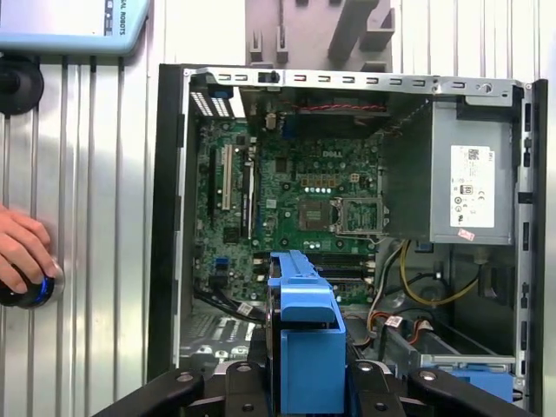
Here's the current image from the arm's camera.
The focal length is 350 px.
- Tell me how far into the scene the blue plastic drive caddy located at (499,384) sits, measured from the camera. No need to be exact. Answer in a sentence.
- It's roughly 31cm from the lens.
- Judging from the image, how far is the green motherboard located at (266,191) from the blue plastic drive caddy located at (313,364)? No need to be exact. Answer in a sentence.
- I'd say 36cm.
